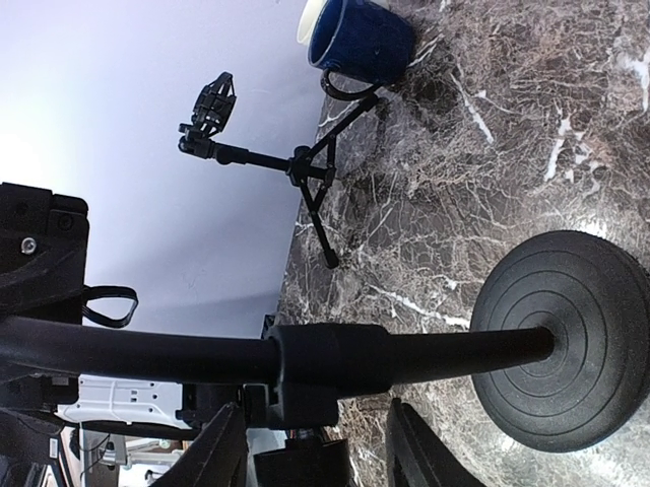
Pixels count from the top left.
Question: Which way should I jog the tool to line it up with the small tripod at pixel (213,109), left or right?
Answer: left

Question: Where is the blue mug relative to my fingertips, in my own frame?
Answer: right 0.044 metres, up 0.134 metres and forward 0.277 metres

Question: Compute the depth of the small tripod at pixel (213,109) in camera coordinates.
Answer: 0.389 metres

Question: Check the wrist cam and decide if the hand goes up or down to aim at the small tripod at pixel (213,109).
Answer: up

